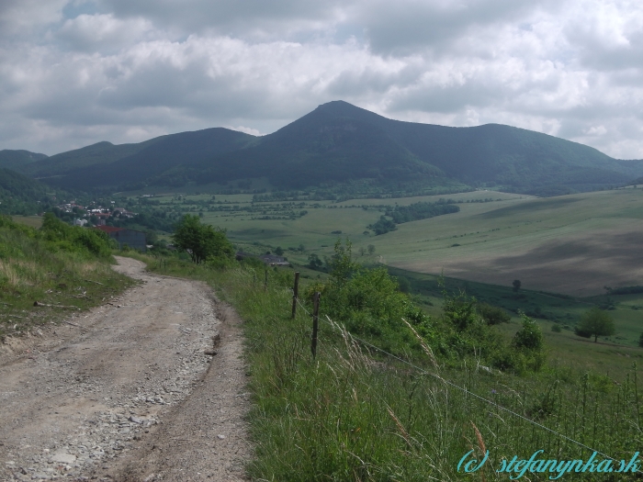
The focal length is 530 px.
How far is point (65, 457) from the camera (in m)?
5.246
